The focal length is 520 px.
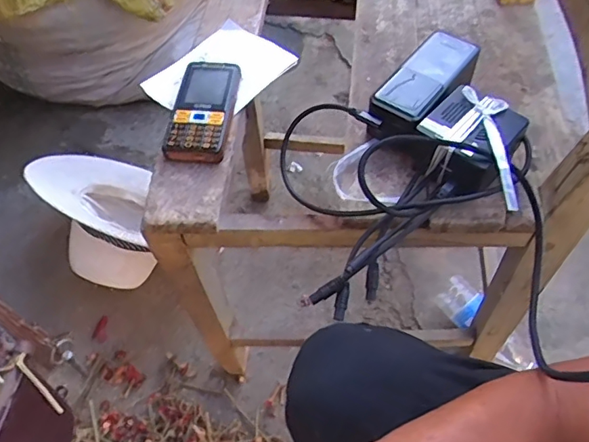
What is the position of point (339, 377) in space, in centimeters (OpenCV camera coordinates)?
(3.1, 10.9, 36.4)

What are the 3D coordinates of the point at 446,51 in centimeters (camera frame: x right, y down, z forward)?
(14.5, -16.1, 49.3)

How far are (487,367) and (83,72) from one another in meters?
0.958

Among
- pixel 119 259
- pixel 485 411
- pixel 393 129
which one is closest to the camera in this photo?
pixel 485 411

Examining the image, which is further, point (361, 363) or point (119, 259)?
point (119, 259)

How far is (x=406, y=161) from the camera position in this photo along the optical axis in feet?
1.597

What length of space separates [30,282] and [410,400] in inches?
30.99

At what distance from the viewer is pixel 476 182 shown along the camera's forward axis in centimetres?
45.2

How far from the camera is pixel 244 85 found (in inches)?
24.58

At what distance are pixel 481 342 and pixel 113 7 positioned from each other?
30.45 inches

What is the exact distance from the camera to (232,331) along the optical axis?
691 millimetres

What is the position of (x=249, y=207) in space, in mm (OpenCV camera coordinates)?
(-85, -26, 987)

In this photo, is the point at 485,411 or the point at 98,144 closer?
the point at 485,411

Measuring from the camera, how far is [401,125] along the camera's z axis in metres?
0.467

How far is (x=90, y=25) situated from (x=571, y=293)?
3.050 feet

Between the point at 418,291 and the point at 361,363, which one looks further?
the point at 418,291

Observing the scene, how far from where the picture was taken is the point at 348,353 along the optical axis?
0.374 m

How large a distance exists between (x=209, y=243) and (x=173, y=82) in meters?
0.188

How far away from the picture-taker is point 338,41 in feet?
3.844

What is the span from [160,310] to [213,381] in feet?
0.493

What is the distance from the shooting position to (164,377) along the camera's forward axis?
2.728 ft

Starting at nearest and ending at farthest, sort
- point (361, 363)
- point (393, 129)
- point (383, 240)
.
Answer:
point (361, 363), point (383, 240), point (393, 129)

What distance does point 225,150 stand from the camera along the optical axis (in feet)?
1.656
